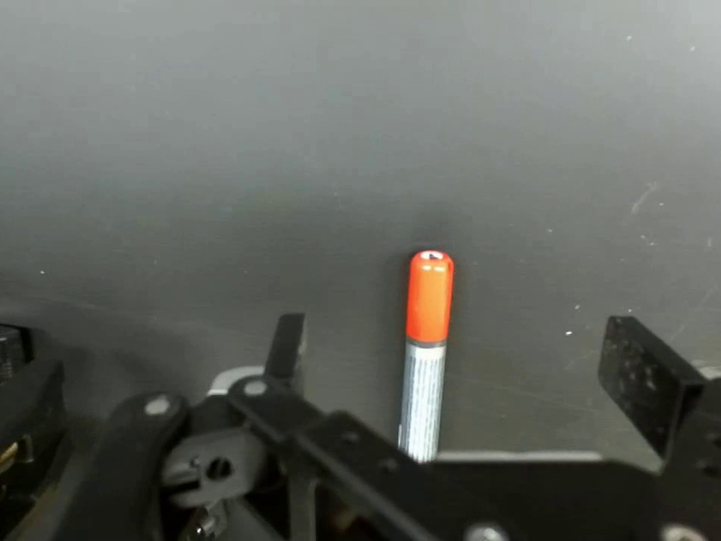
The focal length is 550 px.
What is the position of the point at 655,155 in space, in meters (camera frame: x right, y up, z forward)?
(0.120, 0.047, 0.227)

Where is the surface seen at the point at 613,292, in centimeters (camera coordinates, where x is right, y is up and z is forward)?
(11.4, -1.0, 24.9)

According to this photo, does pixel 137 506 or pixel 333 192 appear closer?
pixel 137 506

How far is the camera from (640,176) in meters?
0.230

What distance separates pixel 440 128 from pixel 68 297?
18.0 cm

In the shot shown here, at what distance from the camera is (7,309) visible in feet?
0.817

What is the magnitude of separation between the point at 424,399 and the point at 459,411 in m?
0.029

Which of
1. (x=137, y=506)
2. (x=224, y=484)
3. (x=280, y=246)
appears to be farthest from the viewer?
(x=280, y=246)

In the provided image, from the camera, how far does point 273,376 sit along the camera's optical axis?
12.0 centimetres

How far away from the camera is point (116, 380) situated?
0.263 metres

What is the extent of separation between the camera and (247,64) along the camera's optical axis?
214 millimetres

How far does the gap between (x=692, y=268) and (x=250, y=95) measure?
0.204m

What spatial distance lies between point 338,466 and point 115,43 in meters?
0.195

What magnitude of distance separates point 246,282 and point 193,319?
3.2cm

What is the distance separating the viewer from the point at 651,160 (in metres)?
0.228

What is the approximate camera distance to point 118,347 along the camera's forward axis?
256 millimetres

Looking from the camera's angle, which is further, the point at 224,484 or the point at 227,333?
the point at 227,333

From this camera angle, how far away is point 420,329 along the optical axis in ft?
0.782

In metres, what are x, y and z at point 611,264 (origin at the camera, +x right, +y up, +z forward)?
(0.111, 0.002, 0.244)

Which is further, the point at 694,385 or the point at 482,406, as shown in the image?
the point at 482,406

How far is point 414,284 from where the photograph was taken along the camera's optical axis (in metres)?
0.234

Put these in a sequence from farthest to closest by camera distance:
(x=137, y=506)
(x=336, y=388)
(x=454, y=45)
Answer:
(x=336, y=388)
(x=454, y=45)
(x=137, y=506)
